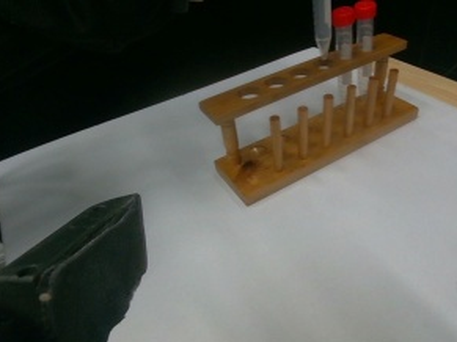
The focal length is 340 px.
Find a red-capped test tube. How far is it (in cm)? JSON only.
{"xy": [341, 35], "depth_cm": 33.5}
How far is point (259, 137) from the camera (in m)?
0.415
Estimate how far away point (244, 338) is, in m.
0.234
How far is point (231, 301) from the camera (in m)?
0.255
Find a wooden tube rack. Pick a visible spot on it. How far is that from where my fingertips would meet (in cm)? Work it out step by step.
Where the fingertips would meet: at (302, 207), depth ≈ 11.2 cm
Wooden tube rack: at (261, 167), depth ≈ 34.5 cm
Ahead = object depth - fingertip depth = 34.5 - 11.2 = 23.3 cm
Right of the fingertips ≈ -2.3 cm
Down from the fingertips ≈ -2.7 cm
Total distance = √(ahead² + right² + down²) = √(23.3² + (-2.3)² + (-2.7)²) = 23.6 cm
